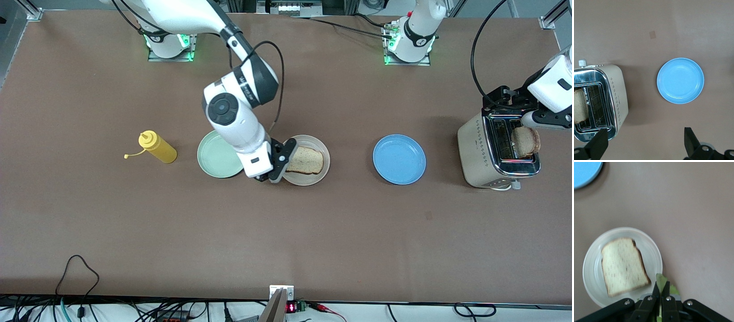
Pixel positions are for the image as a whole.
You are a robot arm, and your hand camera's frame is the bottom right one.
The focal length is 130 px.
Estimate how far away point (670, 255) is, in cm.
33.6
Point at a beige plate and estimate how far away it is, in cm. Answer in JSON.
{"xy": [654, 258], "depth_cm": 32.2}
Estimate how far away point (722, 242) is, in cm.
33.5
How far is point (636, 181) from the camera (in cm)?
37.5
